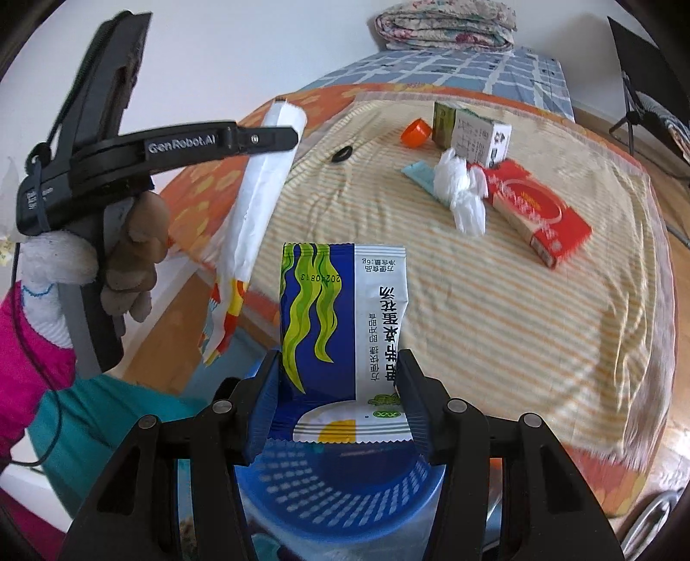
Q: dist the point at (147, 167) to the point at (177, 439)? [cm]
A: 9.8cm
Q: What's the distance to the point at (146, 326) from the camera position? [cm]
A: 78.3cm
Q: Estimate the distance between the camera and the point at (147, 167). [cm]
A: 7.6cm
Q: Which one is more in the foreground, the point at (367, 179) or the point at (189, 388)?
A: the point at (367, 179)
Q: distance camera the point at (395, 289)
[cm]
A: 11.4cm
